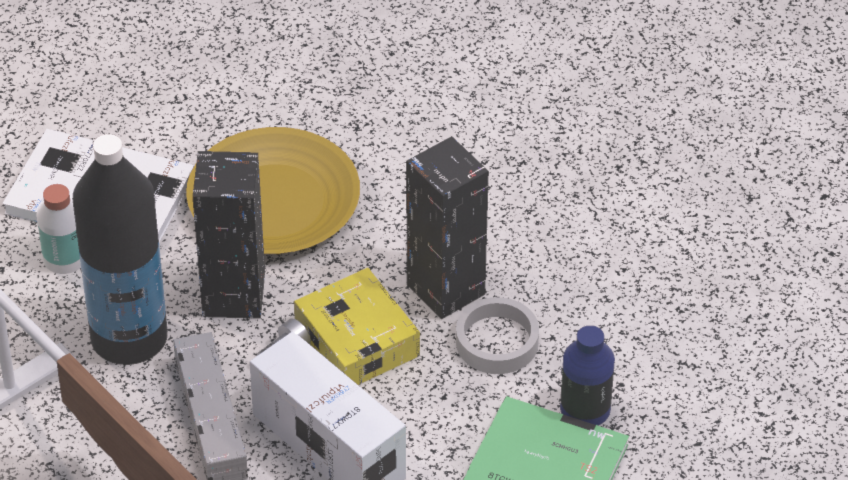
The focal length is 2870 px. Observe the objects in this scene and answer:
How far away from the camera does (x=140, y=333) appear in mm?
3192

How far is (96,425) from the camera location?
2.994 m

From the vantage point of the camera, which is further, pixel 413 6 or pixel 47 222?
pixel 413 6

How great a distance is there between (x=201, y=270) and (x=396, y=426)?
1.049 feet

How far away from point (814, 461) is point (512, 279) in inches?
16.50

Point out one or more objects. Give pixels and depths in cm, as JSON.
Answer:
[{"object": "box", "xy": [229, 234], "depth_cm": 316.7}]

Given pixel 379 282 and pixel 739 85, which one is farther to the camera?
pixel 739 85

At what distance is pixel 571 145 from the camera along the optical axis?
11.348 ft

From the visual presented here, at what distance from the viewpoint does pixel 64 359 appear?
3002mm

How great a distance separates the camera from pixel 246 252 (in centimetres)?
318.8

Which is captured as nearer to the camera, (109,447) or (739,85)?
(109,447)

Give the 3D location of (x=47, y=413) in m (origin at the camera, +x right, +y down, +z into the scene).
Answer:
(-0.418, 0.192, 3.179)

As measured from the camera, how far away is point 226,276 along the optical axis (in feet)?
10.562

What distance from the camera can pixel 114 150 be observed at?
3019 mm

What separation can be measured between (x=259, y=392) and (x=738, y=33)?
2.783ft

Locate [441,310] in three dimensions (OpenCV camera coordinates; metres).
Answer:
(0.020, 0.080, 3.260)

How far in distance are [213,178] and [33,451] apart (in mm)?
359

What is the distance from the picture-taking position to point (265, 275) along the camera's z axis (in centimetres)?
331.7
